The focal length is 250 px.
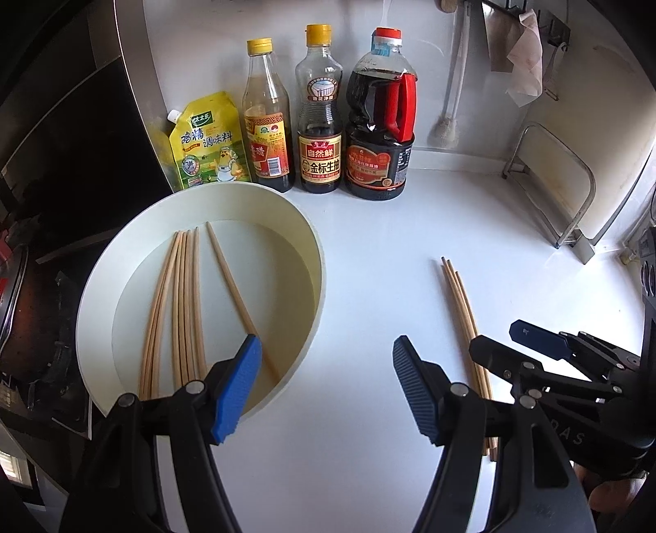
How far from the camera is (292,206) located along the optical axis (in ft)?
0.81

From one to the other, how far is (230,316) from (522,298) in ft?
1.22

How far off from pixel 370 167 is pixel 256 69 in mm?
209

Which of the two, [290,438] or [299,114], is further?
[299,114]

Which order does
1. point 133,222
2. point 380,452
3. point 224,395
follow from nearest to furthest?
point 224,395 < point 380,452 < point 133,222

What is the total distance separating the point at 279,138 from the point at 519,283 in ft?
1.31

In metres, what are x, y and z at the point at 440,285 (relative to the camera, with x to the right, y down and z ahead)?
(0.139, 0.013, 0.287)

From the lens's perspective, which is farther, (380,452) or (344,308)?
(344,308)

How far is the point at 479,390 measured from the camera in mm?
210

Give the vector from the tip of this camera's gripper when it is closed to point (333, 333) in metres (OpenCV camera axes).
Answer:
(0.007, 0.026, 0.124)

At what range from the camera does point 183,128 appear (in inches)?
11.94

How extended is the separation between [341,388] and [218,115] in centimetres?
41.2

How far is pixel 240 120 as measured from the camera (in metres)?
0.32

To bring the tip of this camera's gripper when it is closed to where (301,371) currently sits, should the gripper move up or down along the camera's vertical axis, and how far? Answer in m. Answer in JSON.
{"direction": "down", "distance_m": 0.060}

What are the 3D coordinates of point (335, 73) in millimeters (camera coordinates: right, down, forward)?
(9, -248, 236)

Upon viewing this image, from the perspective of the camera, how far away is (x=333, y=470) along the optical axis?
0.573 ft

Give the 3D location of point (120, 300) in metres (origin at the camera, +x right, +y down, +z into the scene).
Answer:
(-0.273, 0.034, 0.247)

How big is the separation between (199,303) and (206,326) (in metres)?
0.03

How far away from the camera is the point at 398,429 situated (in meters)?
0.20

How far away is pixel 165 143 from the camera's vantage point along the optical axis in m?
0.30

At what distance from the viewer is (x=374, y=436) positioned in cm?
19.3

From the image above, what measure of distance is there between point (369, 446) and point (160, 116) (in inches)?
19.97

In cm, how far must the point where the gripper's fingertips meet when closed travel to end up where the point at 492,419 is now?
9.1

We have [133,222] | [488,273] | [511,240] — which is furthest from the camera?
[511,240]

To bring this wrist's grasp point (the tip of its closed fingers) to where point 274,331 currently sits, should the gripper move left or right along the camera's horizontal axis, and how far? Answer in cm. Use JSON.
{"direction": "left", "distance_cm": 5.0}

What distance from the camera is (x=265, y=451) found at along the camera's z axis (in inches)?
7.23

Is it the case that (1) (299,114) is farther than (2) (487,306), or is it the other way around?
(1) (299,114)
